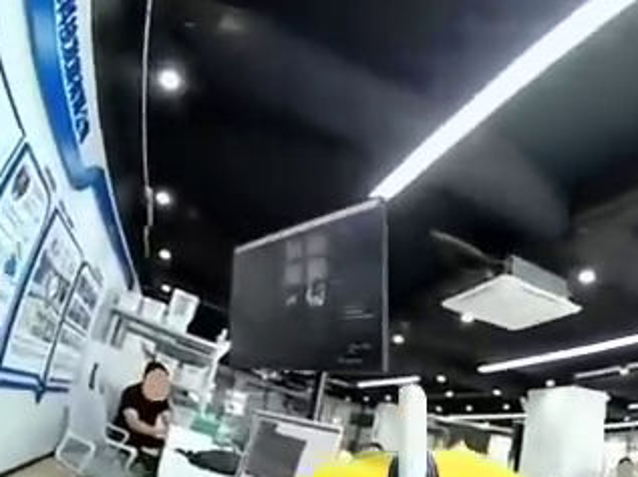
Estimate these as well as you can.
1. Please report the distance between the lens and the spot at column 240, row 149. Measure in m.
3.09 metres
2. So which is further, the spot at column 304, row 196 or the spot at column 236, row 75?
the spot at column 304, row 196
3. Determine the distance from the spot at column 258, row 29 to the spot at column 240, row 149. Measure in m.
1.08 metres
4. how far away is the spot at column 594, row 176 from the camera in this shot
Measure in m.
2.29 metres
